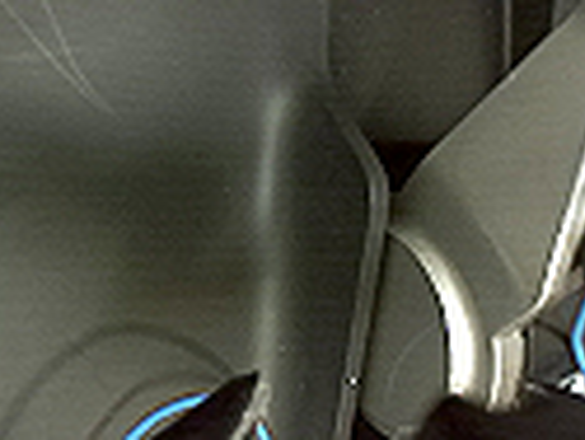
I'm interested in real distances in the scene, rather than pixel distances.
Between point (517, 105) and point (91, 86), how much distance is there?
0.154m

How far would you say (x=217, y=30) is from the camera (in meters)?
0.174

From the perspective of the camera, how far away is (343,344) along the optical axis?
197 millimetres

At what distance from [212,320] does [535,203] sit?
5.61 inches

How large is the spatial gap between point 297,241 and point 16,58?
4.93 inches

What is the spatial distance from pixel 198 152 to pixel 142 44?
4.5 centimetres

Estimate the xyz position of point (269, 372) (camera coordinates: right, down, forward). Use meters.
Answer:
(-0.012, 0.078, 0.213)

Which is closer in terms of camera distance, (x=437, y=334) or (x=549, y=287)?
(x=549, y=287)

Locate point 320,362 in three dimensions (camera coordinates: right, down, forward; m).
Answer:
(0.014, 0.071, 0.206)

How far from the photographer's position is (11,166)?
146 millimetres

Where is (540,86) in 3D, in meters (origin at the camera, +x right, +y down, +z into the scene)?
(0.087, -0.047, 0.146)

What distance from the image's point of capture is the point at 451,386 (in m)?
0.166

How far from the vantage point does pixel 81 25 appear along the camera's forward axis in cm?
15.0

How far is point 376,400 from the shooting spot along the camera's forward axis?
205 millimetres

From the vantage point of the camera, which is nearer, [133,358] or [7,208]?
[7,208]

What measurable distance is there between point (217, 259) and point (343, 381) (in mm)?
85

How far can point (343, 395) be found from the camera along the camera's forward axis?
0.669 ft

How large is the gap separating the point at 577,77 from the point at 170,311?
0.179m

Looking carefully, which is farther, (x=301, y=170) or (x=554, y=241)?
(x=301, y=170)

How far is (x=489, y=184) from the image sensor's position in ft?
0.512

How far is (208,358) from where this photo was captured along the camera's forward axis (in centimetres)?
19.7
